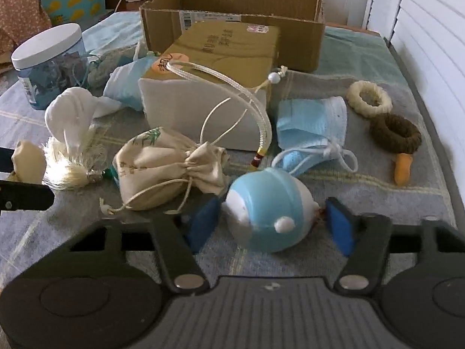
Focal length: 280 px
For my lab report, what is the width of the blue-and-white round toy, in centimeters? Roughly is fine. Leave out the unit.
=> 5
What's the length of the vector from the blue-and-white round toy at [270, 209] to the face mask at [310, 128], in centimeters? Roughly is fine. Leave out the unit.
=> 7
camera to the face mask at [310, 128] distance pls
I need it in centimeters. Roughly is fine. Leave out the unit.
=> 18
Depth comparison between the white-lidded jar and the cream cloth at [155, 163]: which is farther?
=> white-lidded jar
